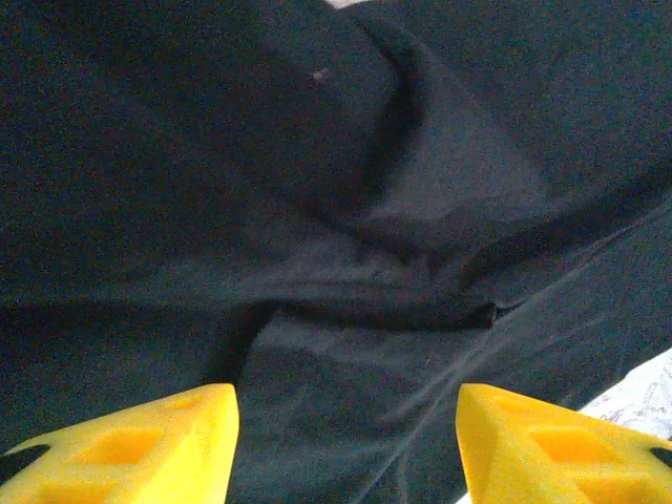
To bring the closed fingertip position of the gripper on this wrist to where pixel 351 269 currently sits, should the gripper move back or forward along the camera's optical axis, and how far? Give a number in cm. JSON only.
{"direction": "forward", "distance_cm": 4.9}

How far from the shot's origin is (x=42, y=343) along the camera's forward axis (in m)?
0.107

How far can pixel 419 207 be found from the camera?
0.157 metres

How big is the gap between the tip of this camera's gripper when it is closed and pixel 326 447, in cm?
7.1

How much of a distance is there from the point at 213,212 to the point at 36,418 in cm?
7.2

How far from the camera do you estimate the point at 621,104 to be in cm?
22.6

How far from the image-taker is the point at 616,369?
0.973 ft

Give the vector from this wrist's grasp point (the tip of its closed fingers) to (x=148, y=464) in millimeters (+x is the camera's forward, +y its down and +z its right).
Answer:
(-34, -4, -29)

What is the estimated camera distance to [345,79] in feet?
0.438

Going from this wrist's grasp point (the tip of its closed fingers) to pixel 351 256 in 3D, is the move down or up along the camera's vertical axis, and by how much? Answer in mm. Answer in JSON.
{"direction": "up", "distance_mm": 34}

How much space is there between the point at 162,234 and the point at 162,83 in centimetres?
4.1

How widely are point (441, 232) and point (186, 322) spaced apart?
4.31 inches

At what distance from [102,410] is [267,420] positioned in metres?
0.050

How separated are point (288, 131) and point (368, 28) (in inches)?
1.66

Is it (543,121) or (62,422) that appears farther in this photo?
(543,121)

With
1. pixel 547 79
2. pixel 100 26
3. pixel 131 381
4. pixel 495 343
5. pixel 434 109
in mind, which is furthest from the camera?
pixel 495 343

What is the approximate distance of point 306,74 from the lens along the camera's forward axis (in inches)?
5.04

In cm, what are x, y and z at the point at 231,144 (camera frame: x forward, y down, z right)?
(12.2, -3.2, -3.3)

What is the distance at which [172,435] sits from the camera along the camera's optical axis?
0.067 metres

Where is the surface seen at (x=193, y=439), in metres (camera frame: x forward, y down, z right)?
(0.069, 0.032, -0.025)

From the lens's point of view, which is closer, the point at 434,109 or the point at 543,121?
the point at 434,109

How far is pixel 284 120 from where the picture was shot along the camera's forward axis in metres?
0.129

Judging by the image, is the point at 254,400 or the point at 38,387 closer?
the point at 38,387

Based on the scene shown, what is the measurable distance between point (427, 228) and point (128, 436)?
131 mm

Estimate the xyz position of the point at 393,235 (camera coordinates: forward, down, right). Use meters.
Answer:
(0.158, -0.006, 0.020)

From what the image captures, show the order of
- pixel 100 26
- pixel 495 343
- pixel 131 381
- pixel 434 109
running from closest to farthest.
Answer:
1. pixel 100 26
2. pixel 131 381
3. pixel 434 109
4. pixel 495 343

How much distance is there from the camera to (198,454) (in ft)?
0.234
